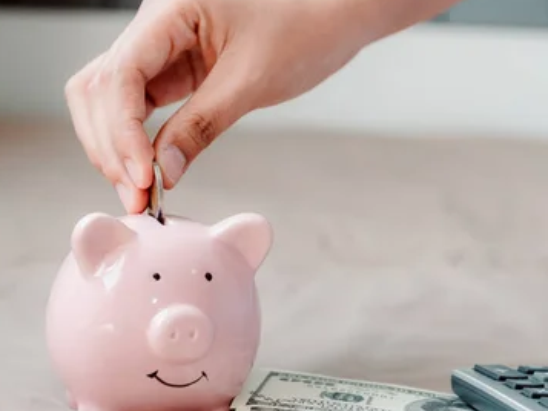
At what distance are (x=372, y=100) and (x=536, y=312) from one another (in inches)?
24.7

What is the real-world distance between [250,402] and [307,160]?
695 millimetres

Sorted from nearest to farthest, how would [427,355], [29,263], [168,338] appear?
[168,338] < [427,355] < [29,263]

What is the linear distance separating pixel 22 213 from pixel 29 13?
0.51m

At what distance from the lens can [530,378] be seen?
21.1 inches

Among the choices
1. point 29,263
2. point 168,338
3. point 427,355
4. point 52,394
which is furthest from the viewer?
point 29,263

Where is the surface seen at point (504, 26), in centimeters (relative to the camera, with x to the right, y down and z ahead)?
(34, -27, 138)

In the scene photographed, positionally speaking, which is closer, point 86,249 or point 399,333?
point 86,249

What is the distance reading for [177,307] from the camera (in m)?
0.48

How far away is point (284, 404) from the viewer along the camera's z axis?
526 millimetres

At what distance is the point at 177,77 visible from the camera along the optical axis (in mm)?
728

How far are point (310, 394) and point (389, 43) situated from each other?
0.91 meters

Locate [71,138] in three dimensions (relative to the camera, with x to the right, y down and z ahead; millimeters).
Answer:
(-268, -88, 1265)

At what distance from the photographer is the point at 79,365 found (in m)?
0.50

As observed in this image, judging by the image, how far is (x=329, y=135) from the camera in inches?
51.5

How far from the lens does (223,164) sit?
1.20 m

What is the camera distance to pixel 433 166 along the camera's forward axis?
119 centimetres

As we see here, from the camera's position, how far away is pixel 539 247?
3.23ft

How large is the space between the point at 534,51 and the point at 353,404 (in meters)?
0.95

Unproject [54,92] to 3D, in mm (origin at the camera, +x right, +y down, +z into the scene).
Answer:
(-322, -166, 1407)

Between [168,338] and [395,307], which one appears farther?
[395,307]

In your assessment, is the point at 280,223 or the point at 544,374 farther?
the point at 280,223

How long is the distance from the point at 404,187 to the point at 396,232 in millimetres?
122
